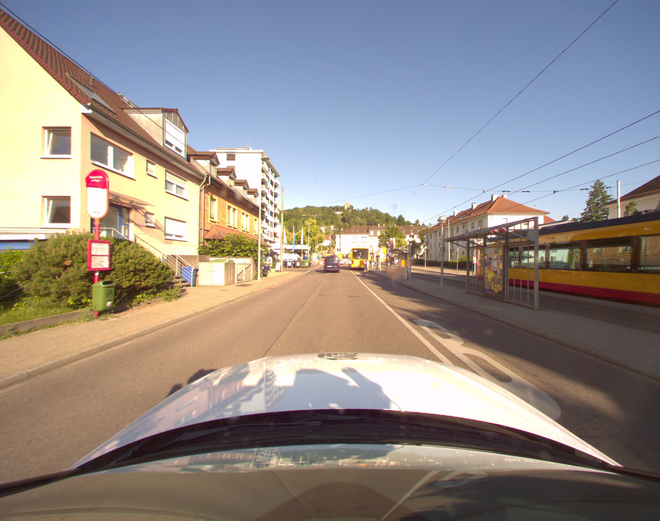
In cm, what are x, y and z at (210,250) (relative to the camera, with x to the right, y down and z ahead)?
(-885, -61, 1760)

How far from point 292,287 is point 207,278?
468 cm

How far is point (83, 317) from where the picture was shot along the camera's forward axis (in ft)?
19.2

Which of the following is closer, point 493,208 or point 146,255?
point 146,255

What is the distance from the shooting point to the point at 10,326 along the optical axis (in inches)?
181

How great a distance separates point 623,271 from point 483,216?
4300 centimetres

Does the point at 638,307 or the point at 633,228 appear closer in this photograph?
the point at 638,307

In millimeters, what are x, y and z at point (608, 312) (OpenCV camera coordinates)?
(8496, 1619, 7658)

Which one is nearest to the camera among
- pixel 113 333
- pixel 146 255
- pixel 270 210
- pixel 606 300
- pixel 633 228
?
pixel 113 333

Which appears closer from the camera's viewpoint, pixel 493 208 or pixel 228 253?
pixel 228 253

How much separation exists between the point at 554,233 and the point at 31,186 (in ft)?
75.6

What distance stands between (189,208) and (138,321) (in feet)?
42.7

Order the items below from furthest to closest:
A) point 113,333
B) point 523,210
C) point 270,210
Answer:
point 270,210 → point 523,210 → point 113,333

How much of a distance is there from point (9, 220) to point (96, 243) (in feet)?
27.9

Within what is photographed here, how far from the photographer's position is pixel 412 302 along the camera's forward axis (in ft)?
30.0

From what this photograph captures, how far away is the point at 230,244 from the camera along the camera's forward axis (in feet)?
59.5

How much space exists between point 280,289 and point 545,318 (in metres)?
11.5

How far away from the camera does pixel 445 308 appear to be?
815cm

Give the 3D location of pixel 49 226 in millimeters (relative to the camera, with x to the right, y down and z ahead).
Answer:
(-11667, -1313, 10084)

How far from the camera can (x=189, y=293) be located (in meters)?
10.2

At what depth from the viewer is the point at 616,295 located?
9186mm

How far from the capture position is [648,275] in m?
8.26

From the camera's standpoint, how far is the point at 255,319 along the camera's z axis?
661cm
